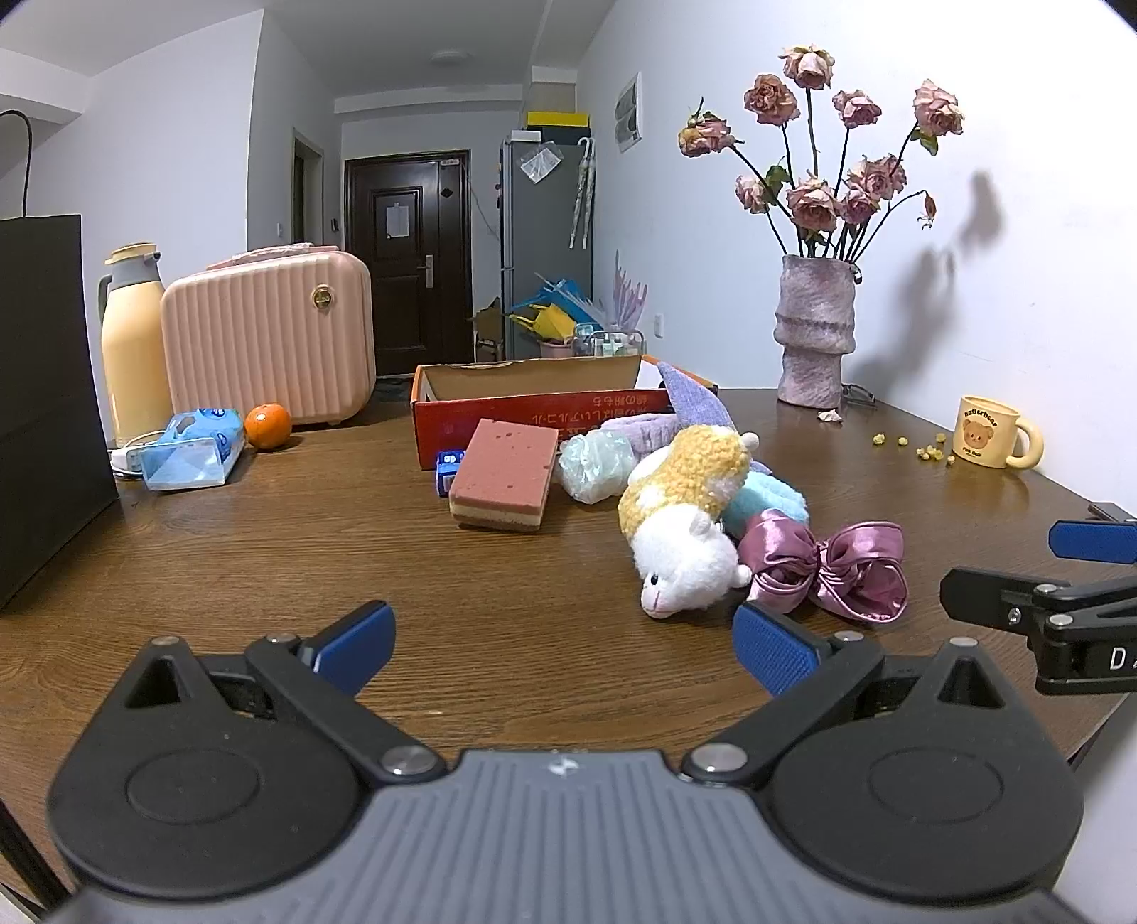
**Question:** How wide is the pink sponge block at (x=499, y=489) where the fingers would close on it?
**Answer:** 71 millimetres

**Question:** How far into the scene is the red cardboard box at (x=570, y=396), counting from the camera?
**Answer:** 528 millimetres

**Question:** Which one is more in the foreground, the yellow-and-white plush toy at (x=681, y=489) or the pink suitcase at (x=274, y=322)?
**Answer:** the yellow-and-white plush toy

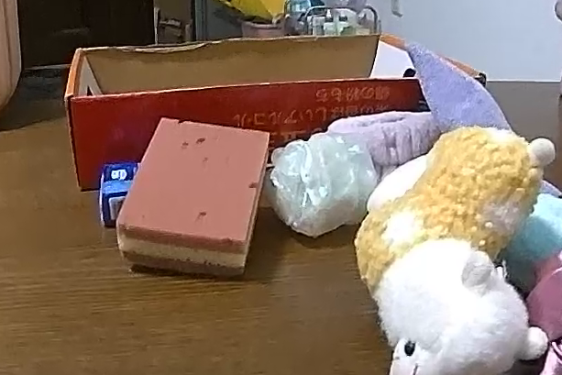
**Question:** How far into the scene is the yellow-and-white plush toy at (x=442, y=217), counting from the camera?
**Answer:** 296 millimetres

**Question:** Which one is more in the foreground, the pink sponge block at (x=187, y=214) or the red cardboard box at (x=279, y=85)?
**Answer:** the pink sponge block

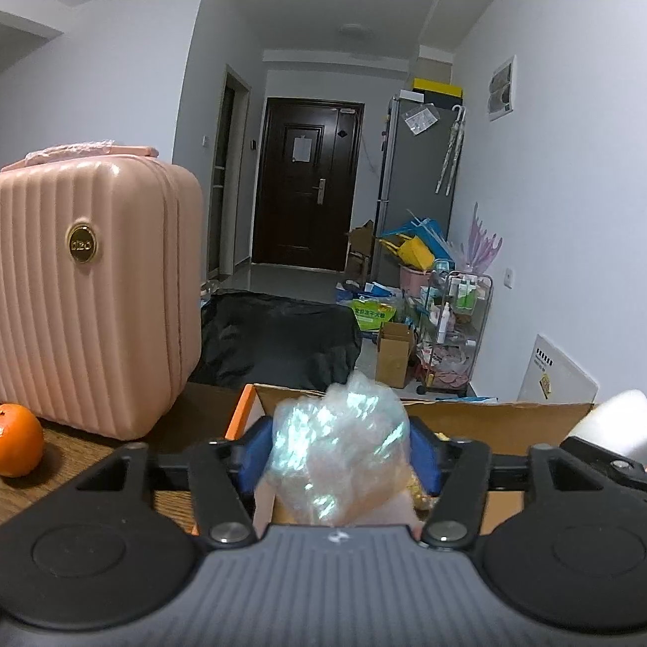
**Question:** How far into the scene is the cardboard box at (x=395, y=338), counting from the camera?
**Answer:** 1992 millimetres

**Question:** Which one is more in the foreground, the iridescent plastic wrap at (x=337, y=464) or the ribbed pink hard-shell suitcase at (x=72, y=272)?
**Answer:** the iridescent plastic wrap

